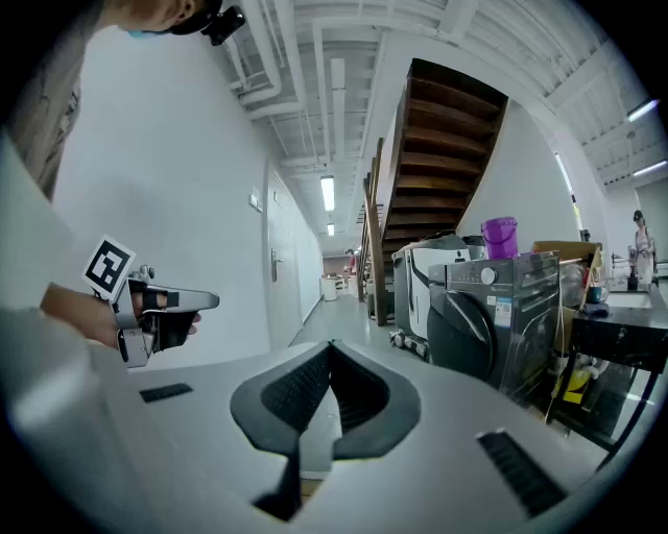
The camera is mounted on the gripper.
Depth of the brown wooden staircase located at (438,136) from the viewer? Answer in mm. 1128 mm
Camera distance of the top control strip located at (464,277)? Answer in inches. 23.4 in
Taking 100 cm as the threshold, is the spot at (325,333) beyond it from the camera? Yes
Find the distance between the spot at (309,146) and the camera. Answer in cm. 172.1 cm
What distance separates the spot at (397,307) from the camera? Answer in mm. 1570 mm
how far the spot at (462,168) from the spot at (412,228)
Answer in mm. 1093 mm
